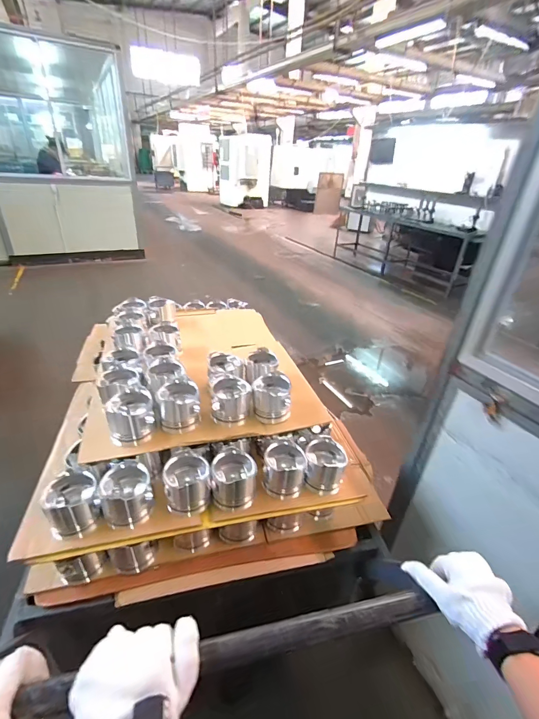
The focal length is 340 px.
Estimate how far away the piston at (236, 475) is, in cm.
70.3
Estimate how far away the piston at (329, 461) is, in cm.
75.2
